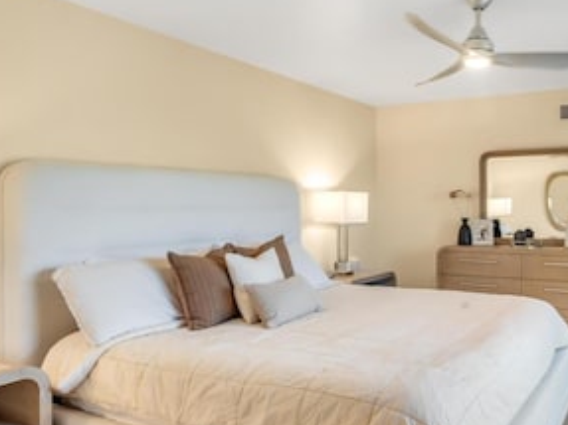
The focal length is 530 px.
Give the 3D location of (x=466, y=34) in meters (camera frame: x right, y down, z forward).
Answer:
(1.13, -1.11, 3.09)

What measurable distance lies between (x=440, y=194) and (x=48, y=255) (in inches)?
141

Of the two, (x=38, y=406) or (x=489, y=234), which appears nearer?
(x=38, y=406)

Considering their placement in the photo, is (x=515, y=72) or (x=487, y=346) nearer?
(x=487, y=346)

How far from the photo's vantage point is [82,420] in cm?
252

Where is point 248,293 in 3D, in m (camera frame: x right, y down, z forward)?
(-0.14, 0.41, 2.76)

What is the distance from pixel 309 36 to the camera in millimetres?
3428

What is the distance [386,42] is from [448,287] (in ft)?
7.84

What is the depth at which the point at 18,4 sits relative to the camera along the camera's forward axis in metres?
2.99

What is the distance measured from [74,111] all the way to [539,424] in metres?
2.86

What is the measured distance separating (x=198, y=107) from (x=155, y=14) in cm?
71

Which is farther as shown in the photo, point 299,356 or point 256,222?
point 256,222

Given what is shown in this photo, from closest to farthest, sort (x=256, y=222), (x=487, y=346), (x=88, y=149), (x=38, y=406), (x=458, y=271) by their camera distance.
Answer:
1. (x=487, y=346)
2. (x=38, y=406)
3. (x=88, y=149)
4. (x=256, y=222)
5. (x=458, y=271)

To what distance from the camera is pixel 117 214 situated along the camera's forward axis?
315 cm

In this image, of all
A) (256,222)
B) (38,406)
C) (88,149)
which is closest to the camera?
(38,406)

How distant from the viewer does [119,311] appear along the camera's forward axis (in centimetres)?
267

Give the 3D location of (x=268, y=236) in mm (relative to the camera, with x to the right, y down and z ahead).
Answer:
(-72, 176, 4031)

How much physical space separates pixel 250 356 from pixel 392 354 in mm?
552

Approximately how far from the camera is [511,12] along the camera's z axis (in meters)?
2.69

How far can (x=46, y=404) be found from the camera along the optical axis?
2.52 metres

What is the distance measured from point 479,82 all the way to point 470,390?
3.37 m

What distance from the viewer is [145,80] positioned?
3524mm

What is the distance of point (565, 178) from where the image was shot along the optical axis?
4.41m
